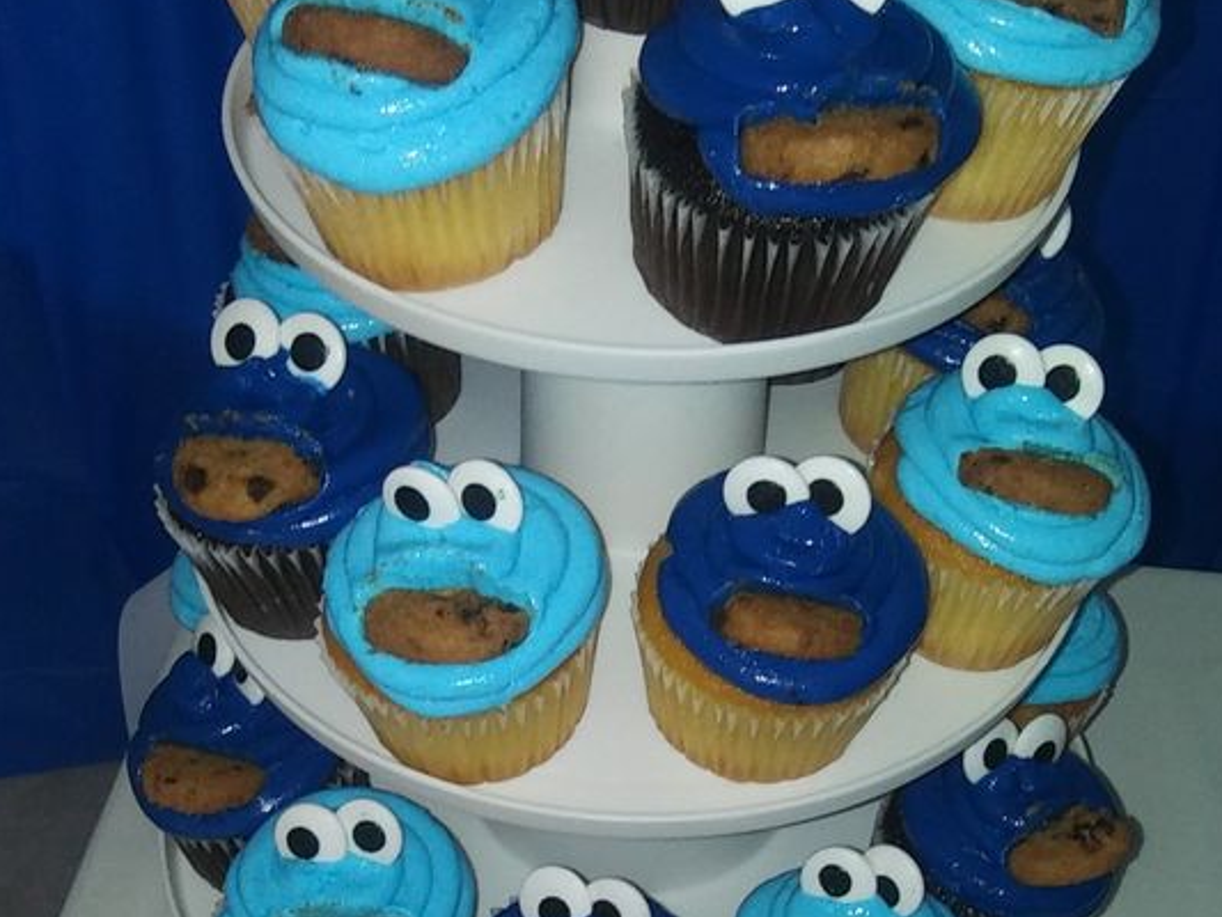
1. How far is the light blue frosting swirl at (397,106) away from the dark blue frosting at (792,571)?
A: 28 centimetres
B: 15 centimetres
B
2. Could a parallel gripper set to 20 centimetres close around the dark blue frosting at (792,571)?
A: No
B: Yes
B
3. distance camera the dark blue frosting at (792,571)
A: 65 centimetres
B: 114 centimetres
A
